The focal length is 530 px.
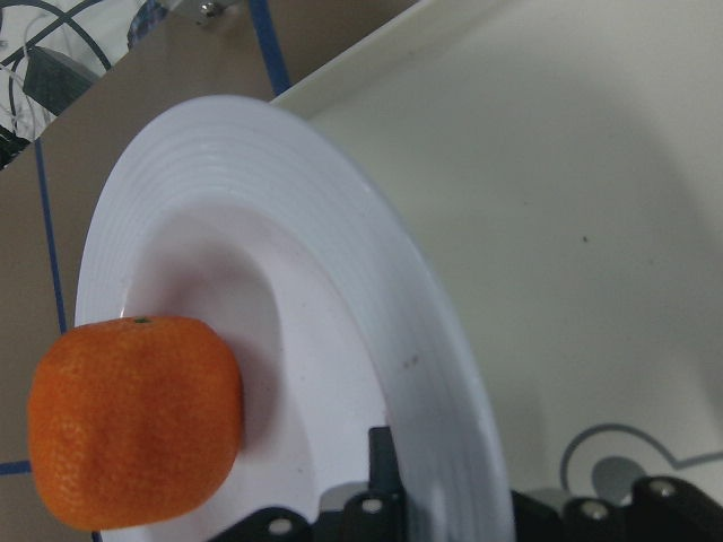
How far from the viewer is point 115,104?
12.71 inches

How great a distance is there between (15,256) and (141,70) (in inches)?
8.65

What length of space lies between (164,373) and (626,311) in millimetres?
141

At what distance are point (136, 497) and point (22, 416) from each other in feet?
1.125

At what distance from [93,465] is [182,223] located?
74 mm

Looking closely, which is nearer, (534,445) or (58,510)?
(58,510)

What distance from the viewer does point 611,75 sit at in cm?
16.0

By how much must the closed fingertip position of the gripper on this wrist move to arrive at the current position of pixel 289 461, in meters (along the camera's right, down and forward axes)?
(-0.036, 0.005, 0.012)

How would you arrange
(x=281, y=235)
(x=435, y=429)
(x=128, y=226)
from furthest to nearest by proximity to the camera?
(x=128, y=226) → (x=281, y=235) → (x=435, y=429)

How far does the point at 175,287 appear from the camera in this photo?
186 mm

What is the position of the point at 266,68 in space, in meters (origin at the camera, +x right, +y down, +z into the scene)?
(-0.046, -0.095, 0.245)

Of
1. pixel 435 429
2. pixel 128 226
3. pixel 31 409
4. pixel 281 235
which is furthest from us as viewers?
pixel 128 226

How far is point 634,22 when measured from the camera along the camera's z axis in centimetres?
15.6

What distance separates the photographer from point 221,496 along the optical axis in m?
0.192

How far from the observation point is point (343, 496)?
11.9cm

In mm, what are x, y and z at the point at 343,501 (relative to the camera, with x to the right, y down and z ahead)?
(-4, 51, 117)

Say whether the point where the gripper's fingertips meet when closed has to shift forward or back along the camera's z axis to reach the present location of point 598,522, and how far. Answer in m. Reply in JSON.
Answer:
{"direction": "back", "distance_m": 0.059}

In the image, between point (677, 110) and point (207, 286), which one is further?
point (207, 286)

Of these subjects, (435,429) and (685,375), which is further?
(685,375)

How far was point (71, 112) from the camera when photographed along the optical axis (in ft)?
1.189

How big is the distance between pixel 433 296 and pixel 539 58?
4.40 inches

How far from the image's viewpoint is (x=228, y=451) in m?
0.175

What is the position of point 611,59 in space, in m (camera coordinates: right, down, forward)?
(0.076, -0.065, 0.160)

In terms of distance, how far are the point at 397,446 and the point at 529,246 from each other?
9.0cm

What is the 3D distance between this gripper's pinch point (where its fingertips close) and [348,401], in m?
0.028

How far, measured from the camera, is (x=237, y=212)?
5.72 inches

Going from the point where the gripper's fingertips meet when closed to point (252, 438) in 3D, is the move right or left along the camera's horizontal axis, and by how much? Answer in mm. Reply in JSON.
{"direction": "left", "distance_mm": 50}
